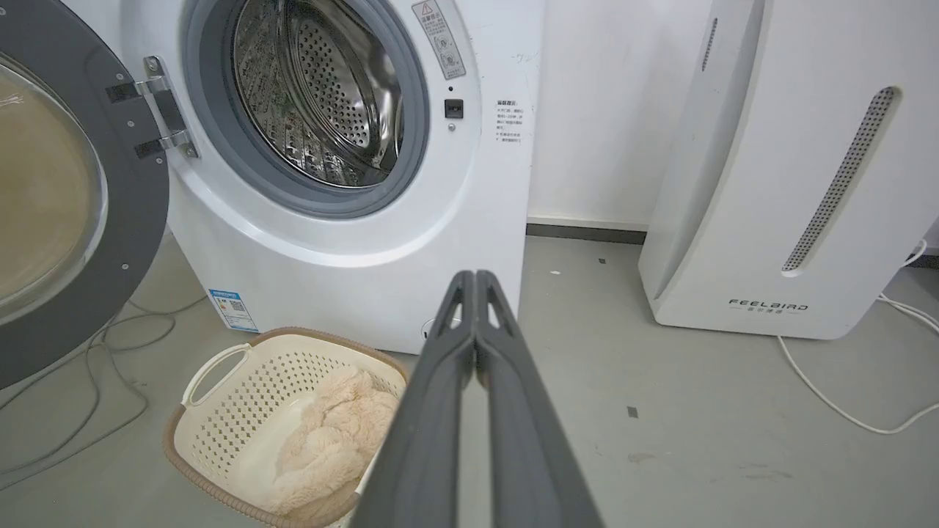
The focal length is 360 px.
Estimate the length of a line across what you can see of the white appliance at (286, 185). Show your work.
True size ≈ 54.0 cm
Opposite edges: (83, 185), (527, 185)
Size in the image = 527 - 83 = 444 px
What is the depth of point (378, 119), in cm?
82.1
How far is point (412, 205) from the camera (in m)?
0.521
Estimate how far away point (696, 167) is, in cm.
61.4
